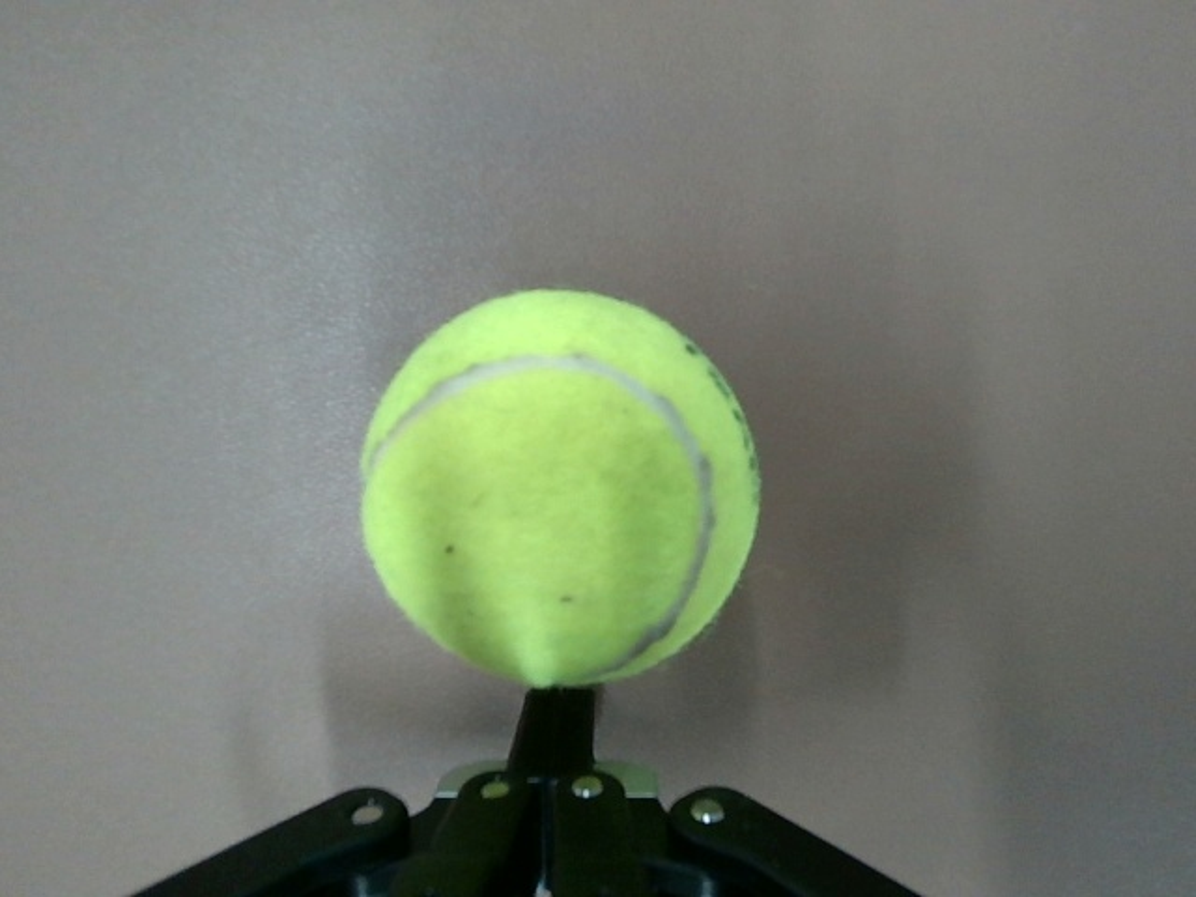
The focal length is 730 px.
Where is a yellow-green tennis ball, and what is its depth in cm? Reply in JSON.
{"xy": [563, 477], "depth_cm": 10.0}
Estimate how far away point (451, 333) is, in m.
0.109
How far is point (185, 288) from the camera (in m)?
0.147
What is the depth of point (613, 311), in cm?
10.9
